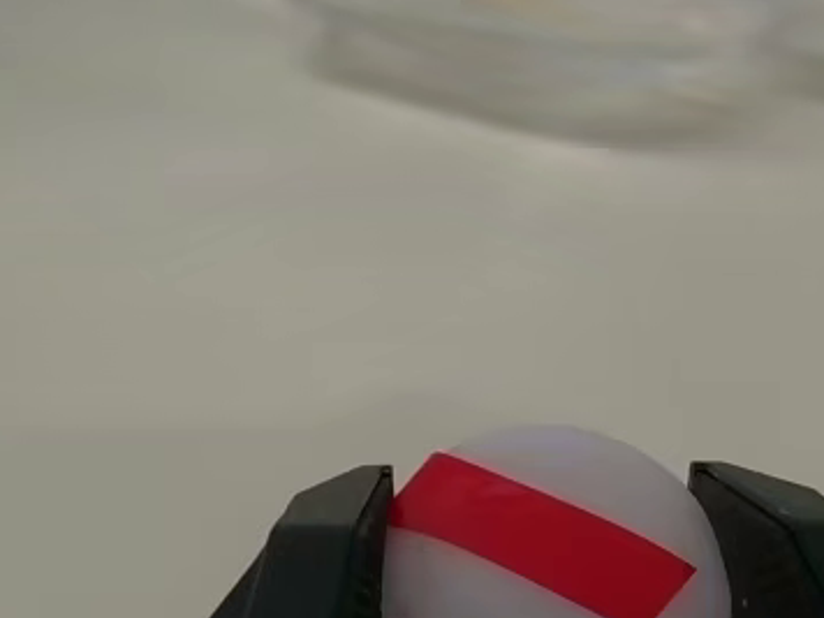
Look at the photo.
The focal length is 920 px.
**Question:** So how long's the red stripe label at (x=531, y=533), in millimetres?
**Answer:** 27 mm.

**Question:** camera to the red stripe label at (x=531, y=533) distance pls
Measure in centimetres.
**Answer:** 8.2 cm or so.

